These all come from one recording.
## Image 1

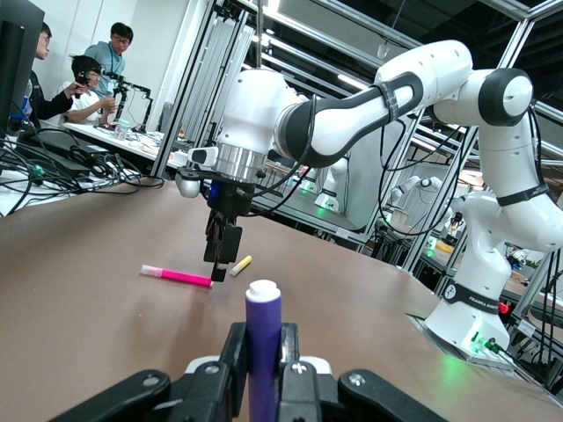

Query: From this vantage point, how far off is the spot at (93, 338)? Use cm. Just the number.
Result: 40.6
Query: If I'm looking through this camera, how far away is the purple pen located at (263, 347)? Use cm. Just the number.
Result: 14.5
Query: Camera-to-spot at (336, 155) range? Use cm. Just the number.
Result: 53.3
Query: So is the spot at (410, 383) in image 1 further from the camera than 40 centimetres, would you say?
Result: yes
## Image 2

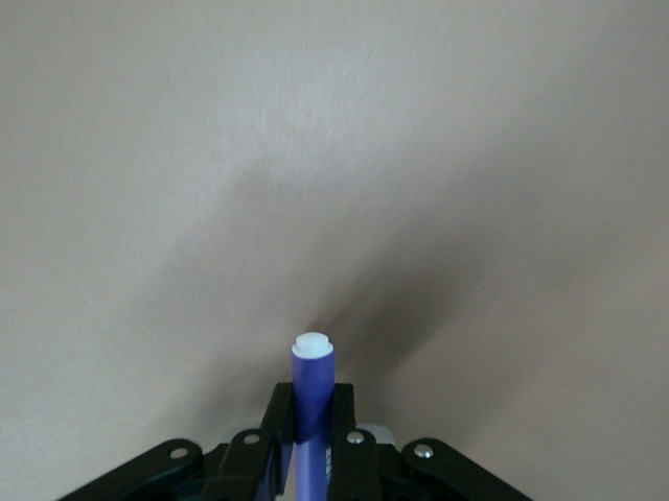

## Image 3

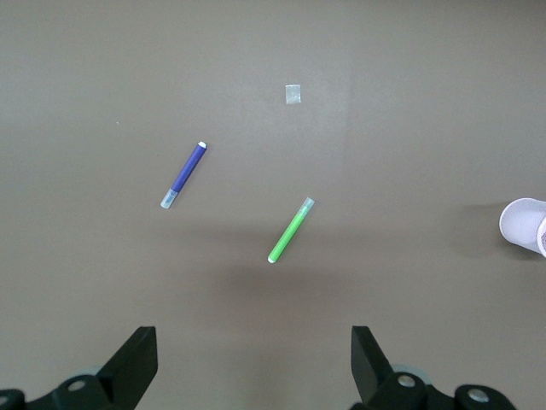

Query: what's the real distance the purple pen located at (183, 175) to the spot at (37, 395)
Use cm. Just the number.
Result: 53.6
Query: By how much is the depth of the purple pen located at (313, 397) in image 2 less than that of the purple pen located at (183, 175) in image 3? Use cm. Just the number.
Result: 42.0
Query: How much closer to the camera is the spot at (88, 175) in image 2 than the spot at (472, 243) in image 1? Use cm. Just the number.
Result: 69.5
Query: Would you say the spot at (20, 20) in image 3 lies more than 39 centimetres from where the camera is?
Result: yes
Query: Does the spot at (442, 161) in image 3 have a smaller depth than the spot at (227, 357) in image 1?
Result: no
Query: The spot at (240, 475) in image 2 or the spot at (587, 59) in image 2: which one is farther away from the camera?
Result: spot at (587, 59) in image 2
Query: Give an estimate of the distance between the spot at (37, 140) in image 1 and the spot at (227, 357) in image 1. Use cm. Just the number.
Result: 127.8
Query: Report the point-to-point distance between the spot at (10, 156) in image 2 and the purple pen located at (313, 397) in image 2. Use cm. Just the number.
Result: 14.9
